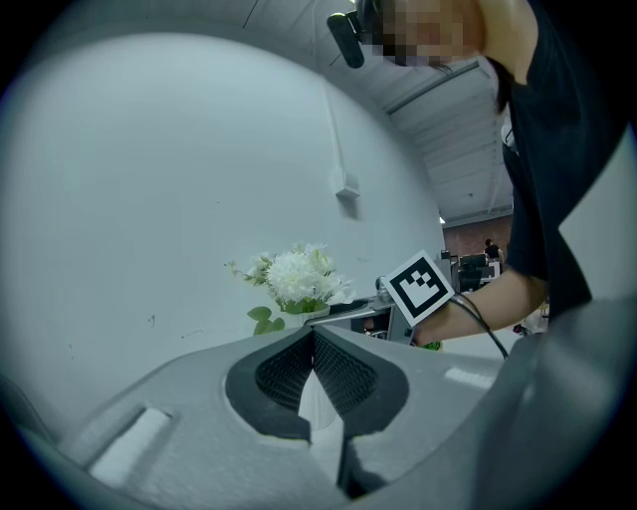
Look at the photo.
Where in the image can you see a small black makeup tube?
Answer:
I'd need a view that shows the small black makeup tube, and this one doesn't.
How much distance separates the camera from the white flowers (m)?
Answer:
0.168 m
